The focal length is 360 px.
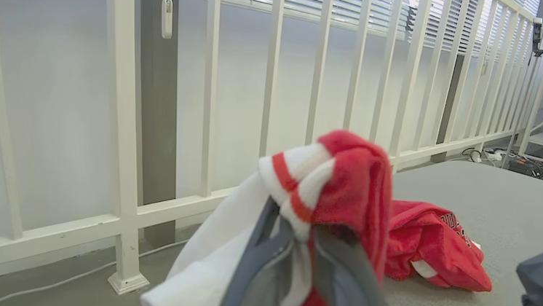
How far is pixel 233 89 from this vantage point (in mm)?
1128

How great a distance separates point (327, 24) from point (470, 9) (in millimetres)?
1356

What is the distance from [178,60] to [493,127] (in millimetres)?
2874

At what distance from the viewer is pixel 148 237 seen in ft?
3.424

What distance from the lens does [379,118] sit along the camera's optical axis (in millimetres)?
1537

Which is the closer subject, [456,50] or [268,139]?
[268,139]

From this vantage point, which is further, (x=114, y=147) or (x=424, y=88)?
(x=424, y=88)

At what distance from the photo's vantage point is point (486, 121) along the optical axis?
274.3 cm

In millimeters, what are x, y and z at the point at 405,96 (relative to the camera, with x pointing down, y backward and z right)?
(-264, -1644, 631)

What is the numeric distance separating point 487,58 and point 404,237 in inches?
96.83

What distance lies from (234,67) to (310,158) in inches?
41.77

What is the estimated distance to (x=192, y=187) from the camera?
1116 mm

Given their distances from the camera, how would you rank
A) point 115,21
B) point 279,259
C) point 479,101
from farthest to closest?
point 479,101, point 115,21, point 279,259

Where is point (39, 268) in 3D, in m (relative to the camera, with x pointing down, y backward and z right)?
(0.282, -0.865, -0.565)

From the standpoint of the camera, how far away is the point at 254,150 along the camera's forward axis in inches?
48.91

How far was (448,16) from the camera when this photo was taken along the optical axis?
1813 mm

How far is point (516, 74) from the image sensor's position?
9.498ft

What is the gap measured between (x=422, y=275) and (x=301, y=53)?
36.18 inches

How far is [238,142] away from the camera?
1.203 metres

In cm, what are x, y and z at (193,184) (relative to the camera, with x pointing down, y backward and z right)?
(10.0, -111.9, -24.2)

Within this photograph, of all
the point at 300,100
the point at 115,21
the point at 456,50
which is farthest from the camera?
the point at 456,50

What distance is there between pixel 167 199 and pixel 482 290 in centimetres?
84.5

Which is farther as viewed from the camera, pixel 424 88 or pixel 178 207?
pixel 424 88
